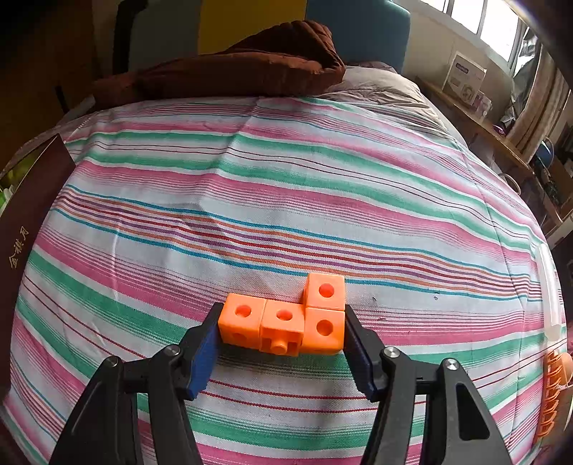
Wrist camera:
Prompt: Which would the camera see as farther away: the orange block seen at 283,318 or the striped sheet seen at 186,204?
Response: In this photo, of the orange block seen at 283,318 and the striped sheet seen at 186,204, the more distant one is the striped sheet.

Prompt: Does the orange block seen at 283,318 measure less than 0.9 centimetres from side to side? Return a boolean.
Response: false

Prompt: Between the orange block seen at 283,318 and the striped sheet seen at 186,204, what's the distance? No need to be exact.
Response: Taking depth into account, the orange block seen at 283,318 and the striped sheet seen at 186,204 are 11 centimetres apart.

